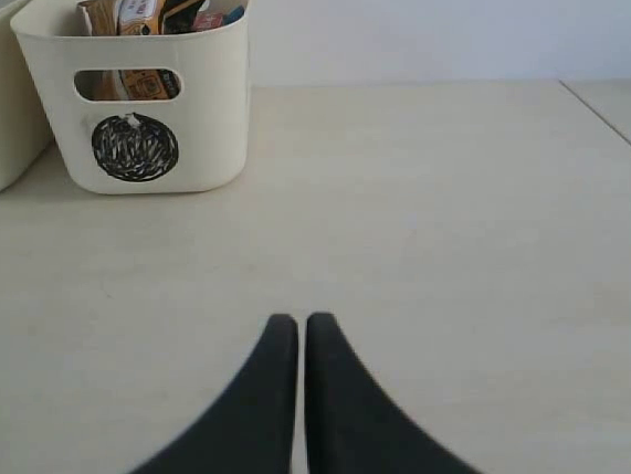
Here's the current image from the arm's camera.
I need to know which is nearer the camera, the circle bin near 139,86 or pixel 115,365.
pixel 115,365

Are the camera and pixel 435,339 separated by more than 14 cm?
yes

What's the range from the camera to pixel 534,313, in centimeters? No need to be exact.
approximately 37 cm

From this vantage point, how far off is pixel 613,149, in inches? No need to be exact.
approximately 21 in

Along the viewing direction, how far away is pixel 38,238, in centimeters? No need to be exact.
approximately 43 cm

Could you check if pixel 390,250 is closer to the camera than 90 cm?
yes

